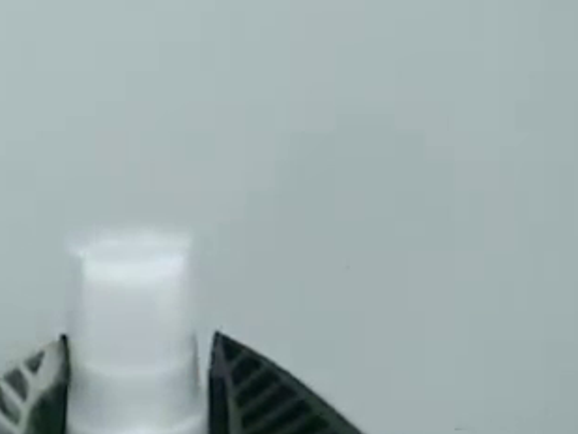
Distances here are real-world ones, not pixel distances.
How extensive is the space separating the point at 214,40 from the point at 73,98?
0.084 metres

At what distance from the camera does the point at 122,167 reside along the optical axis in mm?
485

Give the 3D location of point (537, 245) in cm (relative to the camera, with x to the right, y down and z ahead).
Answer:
(16.6, 2.0, 59.7)

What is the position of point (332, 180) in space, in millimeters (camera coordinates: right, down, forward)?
(26, -22, 528)

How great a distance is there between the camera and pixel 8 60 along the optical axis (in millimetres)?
438

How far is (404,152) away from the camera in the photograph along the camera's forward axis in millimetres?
534

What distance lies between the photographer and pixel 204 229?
0.519m

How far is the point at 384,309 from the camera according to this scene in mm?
587

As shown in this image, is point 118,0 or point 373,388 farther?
point 373,388

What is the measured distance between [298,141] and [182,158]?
0.071 metres

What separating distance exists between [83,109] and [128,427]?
0.363 m

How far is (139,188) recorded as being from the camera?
0.494 metres

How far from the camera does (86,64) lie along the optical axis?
0.452m

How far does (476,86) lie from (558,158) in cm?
8.5

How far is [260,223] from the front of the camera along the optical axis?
0.528m

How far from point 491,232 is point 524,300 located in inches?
2.63

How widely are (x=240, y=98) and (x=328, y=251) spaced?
12.5 cm

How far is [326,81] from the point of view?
496mm

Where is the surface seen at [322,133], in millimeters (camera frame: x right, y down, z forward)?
(20, -50, 511)
